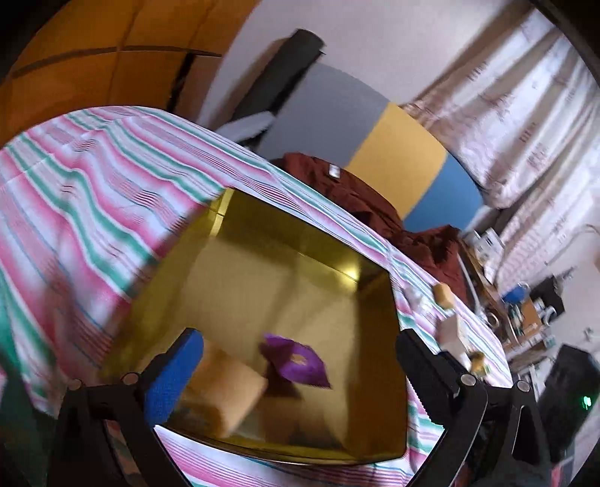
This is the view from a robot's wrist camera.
<question>Report the depth value at the purple snack packet at 296,362. Use metres.</question>
<answer>0.184</answer>
<question>What distance is the spot at 225,386 from the camera at in metres?</question>
<answer>0.135</answer>
<question>The surface at 239,122 or the gold tin tray at 293,240, which one's closer?</question>
<answer>gold tin tray at 293,240</answer>
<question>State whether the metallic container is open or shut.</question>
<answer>Open</answer>
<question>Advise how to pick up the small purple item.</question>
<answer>Pinch it gently from above.</answer>
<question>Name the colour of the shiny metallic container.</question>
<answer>The container is gold.</answer>
